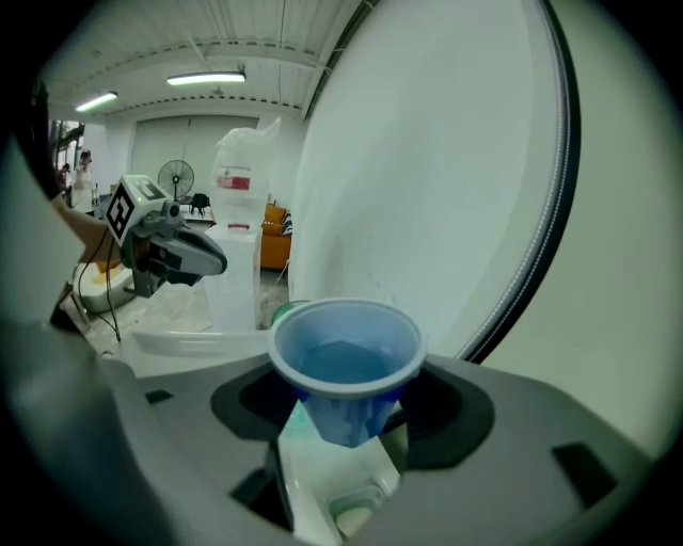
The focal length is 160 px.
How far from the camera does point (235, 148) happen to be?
1.683ft

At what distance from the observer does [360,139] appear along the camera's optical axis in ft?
1.053

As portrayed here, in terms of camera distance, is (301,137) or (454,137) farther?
(301,137)

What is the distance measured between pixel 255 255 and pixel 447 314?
2.911 feet

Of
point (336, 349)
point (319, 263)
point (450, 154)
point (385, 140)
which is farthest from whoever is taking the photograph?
point (319, 263)

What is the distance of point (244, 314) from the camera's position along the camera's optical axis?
2.826 ft

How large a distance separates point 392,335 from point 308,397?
5.7 centimetres

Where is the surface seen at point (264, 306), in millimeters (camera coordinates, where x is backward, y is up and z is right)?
(-1450, -355, -791)

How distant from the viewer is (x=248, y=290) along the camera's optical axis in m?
0.802

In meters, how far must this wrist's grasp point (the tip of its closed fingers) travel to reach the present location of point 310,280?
0.584

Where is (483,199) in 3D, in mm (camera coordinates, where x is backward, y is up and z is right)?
(-101, 57, 113)

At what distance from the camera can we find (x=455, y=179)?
124 mm

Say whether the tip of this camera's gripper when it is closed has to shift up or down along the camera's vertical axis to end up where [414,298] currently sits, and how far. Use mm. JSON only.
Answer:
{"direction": "up", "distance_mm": 22}

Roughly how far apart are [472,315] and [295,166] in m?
4.027

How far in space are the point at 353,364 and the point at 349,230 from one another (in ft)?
0.924

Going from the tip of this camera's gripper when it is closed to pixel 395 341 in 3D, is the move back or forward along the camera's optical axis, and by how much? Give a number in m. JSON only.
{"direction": "back", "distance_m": 0.018}

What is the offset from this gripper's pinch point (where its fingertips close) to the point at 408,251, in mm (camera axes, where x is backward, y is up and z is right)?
(-75, 76, 81)

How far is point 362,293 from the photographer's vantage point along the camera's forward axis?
273 mm

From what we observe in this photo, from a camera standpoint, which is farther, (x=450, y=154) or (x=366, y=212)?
(x=366, y=212)

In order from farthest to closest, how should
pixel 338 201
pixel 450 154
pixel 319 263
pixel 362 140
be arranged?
pixel 319 263 → pixel 338 201 → pixel 362 140 → pixel 450 154

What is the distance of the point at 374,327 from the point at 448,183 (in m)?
0.151

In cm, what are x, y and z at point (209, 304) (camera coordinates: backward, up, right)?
(-76.1, -19.9, -78.6)

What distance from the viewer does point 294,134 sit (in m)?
2.837

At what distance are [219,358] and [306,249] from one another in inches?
24.75

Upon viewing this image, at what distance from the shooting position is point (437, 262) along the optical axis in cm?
14.5

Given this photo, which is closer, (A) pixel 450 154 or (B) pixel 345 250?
(A) pixel 450 154

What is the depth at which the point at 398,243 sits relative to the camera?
7.79 inches
